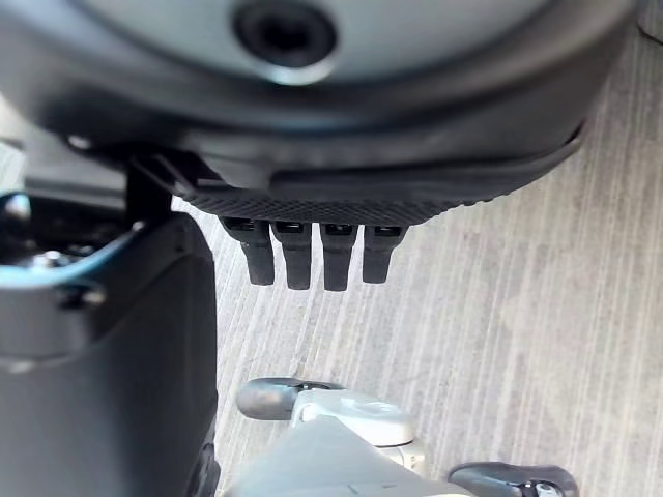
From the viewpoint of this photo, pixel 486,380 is 554mm away.
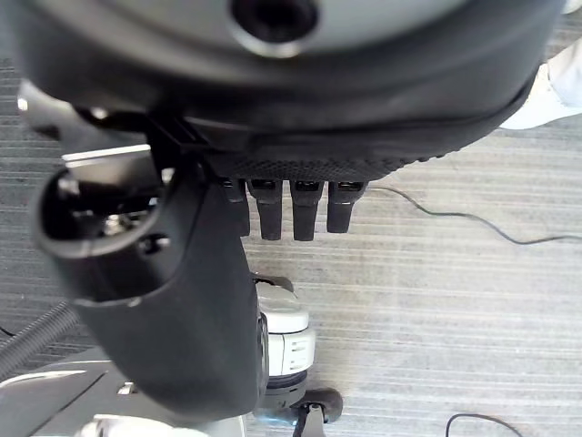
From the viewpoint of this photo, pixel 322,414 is 567mm away.
